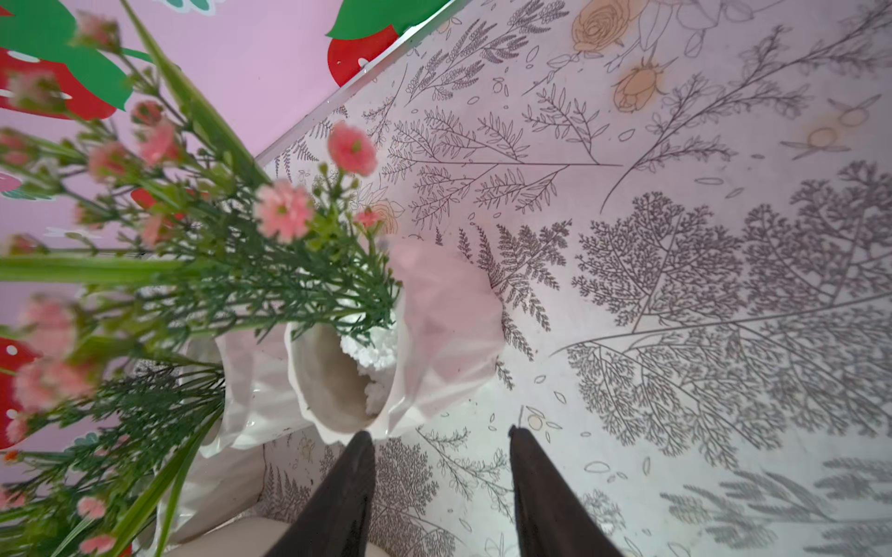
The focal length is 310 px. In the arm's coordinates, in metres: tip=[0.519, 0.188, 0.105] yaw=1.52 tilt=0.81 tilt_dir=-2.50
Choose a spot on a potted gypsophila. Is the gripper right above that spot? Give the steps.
Potted gypsophila: at (419, 308)
Spot straight below the gripper: (534, 394)
Offset right in the image ≈ -0.020 m
Offset up in the image ≈ 0.041 m
Image right, in the arm's axes = (cos(yaw), sin(yaw)) = (cos(1.52), sin(1.52)) = (0.051, 0.999)
Image up, in the arm's axes = (-sin(yaw), cos(yaw)) = (-0.999, 0.051)
Move = offset right × image right + offset up × image up = -0.020 × (0.051, 0.999) + 0.041 × (-0.999, 0.051) = (-0.042, -0.018) m
Target = tip + move = (0.519, 0.188) + (-0.042, -0.018) = (0.477, 0.170) m
Distance to move = √((-0.042)² + (-0.018)²) = 0.046 m
Lined up (within 0.02 m)? 0.046 ≥ 0.02, so no
